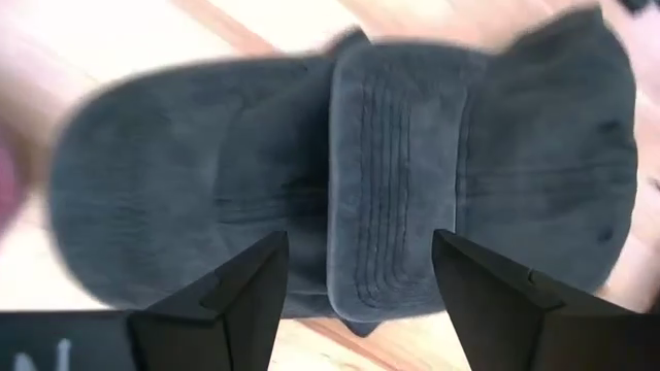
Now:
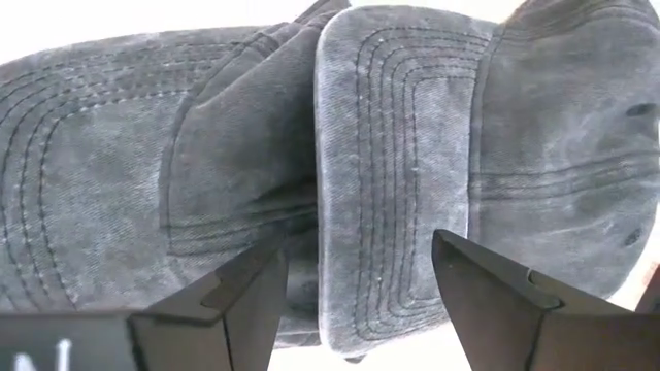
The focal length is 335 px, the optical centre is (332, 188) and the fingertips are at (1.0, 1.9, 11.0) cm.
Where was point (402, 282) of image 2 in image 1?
[395, 256]
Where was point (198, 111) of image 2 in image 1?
[246, 117]
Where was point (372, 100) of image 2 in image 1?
[374, 112]
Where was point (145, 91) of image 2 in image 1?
[209, 102]
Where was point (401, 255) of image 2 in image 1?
[394, 232]
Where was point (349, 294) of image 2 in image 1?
[350, 259]
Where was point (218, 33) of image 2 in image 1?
[263, 62]
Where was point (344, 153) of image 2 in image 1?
[350, 150]
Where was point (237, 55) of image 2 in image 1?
[277, 77]
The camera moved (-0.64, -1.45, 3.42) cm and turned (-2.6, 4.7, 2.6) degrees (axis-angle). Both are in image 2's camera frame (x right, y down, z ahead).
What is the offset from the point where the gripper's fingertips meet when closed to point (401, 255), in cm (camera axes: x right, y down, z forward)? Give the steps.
In image 1: (394, 232)
Lens distortion: small
With the camera's turn undone = (394, 232) rotated by (2.6, -4.7, -2.6) degrees = (367, 214)
Parallax in y = 214 - 255 = -41 px
Pixels from centre = 214 - 188 = 26 px
Depth = (focal length · move down - pixels from centre · move ahead) / parallax = (335 · (-1.45) - 26 · 3.42) / (-41) = (-485.75 - 88.92) / (-41) = -574.67 / (-41) = 14.0 cm
Right of the camera = (x - centre x) · depth / focal length = (401 - 332) · 14.0 / 335 = 2.9 cm
Down from the camera = (y - centre y) · depth / focal length = (255 - 188) · 14.0 / 335 = 2.8 cm
From the fingertips = (right, down, depth) - fingertips = (2.9, 2.8, 14.0) - (1.0, 1.9, 11.0) = (1.9, 0.9, 3.0) cm
Between the fingers? no
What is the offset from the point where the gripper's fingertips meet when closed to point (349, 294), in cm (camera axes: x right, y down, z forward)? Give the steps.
In image 1: (350, 259)
Lens distortion: small
With the camera's turn undone = (350, 259) rotated by (2.6, -4.7, -2.6) degrees = (325, 243)
Parallax in y = 243 - 294 = -51 px
Pixels from centre = 243 - 188 = 55 px
Depth = (focal length · move down - pixels from centre · move ahead) / parallax = (335 · (-1.45) - 55 · 3.42) / (-51) = (-485.75 - 188.1) / (-51) = -673.85 / (-51) = 13.2 cm
Right of the camera = (x - centre x) · depth / focal length = (349 - 332) · 13.2 / 335 = 0.7 cm
Down from the camera = (y - centre y) · depth / focal length = (294 - 188) · 13.2 / 335 = 4.2 cm
From the fingertips = (right, down, depth) - fingertips = (0.7, 4.2, 13.2) - (1.0, 1.9, 11.0) = (-0.3, 2.3, 2.2) cm
Between the fingers? no
